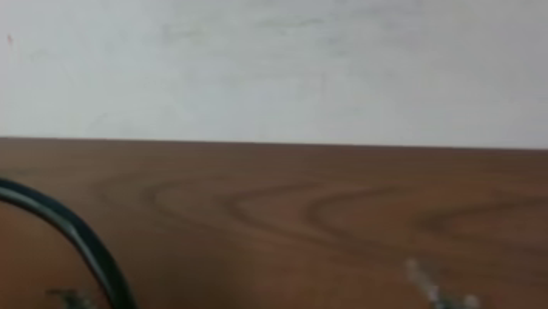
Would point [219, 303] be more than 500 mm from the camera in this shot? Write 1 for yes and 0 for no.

0

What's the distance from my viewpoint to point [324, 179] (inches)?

19.6 in

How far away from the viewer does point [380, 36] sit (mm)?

452 mm

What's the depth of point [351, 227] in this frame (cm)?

43.3 cm

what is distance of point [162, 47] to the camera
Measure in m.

0.567 m

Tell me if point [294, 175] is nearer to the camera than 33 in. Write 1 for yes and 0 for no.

1

